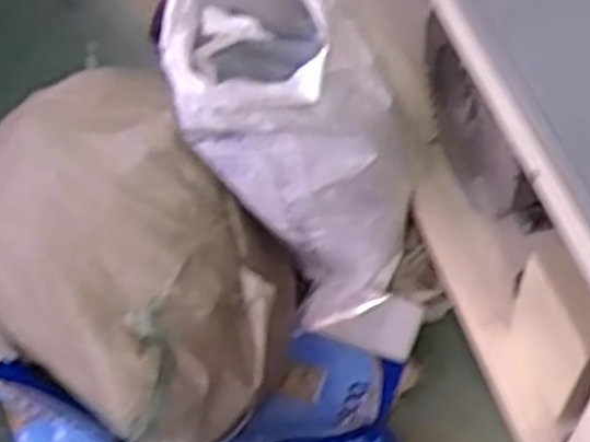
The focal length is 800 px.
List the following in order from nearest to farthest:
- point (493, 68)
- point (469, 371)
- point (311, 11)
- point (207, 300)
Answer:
point (493, 68) < point (311, 11) < point (207, 300) < point (469, 371)

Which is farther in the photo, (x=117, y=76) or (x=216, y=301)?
(x=117, y=76)

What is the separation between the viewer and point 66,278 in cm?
141.8

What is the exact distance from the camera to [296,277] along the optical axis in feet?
4.910

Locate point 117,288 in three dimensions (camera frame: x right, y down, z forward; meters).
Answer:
(-0.285, 0.114, 1.373)

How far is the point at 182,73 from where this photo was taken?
124.0cm

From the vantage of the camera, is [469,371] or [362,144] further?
[469,371]

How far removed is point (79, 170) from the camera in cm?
138.9

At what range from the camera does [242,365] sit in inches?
52.39

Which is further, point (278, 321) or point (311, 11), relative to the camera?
point (278, 321)

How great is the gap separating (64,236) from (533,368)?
80.2 cm

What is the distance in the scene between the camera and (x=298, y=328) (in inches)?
60.91

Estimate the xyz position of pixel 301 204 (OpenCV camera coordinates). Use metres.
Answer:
(0.015, -0.028, 1.418)

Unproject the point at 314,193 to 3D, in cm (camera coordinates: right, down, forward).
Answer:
(3.7, -4.5, 137.5)

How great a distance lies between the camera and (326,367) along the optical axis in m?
1.483

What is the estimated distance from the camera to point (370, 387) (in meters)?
1.471

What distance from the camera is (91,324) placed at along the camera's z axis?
4.649 feet

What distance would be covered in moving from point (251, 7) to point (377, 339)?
634mm

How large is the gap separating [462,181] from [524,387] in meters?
0.383

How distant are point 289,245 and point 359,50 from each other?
1.293ft

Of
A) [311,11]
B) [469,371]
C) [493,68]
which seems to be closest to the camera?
[493,68]

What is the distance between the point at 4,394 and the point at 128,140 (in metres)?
0.518

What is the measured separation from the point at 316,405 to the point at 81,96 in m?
0.670
